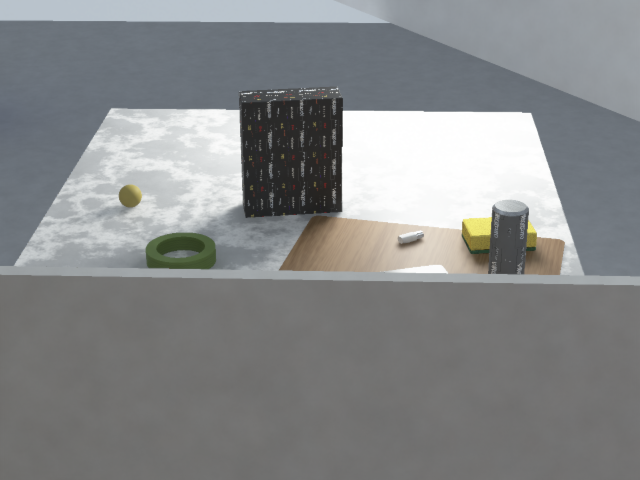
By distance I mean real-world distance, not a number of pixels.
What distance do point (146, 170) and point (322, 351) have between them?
103.9 centimetres

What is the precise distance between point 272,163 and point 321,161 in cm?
8.2

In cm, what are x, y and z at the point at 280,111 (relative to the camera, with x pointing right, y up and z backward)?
(-6.4, 20.9, -195.6)

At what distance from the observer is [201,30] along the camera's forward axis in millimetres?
6207

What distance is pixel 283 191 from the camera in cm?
201.7

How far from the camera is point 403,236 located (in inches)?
75.86

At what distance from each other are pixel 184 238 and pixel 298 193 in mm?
225

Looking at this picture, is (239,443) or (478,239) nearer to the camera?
(239,443)

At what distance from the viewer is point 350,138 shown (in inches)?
93.26

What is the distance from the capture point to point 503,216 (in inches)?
67.53

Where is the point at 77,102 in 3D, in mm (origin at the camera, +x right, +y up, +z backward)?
(-1048, 594, -5186)

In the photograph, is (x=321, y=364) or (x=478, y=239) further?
(x=478, y=239)

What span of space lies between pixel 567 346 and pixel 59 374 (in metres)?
0.542

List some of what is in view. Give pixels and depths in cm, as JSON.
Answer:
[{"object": "ball", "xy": [130, 196], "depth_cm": 204.6}, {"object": "can", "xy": [508, 237], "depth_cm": 172.6}]

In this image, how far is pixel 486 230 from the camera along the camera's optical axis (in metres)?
1.899

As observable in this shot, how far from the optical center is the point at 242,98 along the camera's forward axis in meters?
1.960

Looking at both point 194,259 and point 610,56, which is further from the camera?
point 610,56

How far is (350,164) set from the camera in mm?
2245
